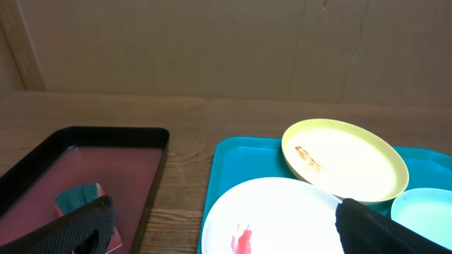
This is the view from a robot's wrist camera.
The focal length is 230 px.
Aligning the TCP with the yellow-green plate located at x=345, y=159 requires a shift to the right.
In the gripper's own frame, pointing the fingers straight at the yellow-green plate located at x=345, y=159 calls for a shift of 20.1 cm right and 14.5 cm down.
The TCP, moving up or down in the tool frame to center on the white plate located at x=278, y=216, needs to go 15.2 cm down.
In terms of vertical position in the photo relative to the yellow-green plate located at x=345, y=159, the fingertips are further down.
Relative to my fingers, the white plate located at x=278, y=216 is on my right.
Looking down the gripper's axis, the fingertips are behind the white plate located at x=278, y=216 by 13.7 cm.
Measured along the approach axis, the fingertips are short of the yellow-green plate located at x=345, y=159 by 25.3 cm.
